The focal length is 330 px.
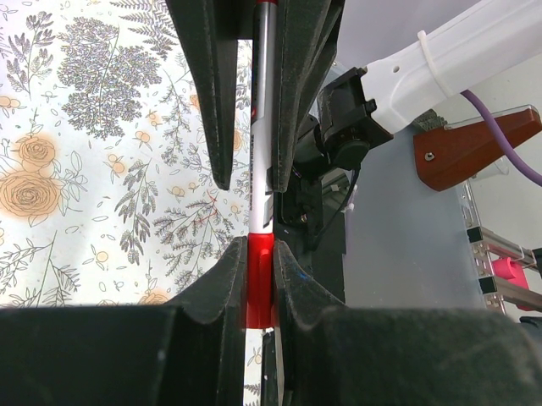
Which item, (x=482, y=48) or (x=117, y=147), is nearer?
(x=482, y=48)

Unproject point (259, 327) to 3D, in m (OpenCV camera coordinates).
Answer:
(-0.002, 0.049, 0.133)

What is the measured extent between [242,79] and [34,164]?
0.955 ft

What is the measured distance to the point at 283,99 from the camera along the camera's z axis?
11.7cm

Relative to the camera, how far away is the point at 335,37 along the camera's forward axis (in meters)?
0.154

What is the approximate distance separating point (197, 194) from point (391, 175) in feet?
1.290

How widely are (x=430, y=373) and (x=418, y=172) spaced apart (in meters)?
0.704

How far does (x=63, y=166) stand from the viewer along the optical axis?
0.292 m

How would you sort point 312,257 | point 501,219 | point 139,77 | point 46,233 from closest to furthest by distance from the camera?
1. point 46,233
2. point 139,77
3. point 312,257
4. point 501,219

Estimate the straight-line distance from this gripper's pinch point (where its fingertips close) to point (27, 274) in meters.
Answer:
0.207

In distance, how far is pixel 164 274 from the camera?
0.308 meters

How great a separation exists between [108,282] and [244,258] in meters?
0.209

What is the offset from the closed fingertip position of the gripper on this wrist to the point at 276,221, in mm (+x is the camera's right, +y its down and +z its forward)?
(16, 1, 260)

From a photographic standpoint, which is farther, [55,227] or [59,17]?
[59,17]

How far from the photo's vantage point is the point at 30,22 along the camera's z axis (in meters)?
0.324

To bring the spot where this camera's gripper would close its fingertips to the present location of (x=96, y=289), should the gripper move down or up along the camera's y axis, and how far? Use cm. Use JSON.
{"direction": "down", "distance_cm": 5.1}

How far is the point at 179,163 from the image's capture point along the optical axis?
361mm

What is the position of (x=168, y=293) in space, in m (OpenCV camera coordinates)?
(-0.088, 0.080, 0.303)

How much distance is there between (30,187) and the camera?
0.272 m

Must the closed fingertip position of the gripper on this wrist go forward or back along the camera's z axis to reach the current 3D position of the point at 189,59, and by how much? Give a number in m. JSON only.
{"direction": "back", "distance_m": 0.036}

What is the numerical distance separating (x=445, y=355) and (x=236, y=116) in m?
0.431

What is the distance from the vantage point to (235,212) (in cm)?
37.9

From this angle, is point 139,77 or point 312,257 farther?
point 312,257

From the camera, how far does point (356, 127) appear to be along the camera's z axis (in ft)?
1.134

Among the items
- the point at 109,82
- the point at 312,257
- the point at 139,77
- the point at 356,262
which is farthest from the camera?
the point at 356,262

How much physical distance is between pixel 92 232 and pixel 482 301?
68.3 cm

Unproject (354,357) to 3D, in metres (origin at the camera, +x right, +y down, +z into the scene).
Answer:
(0.008, 0.014, 0.031)
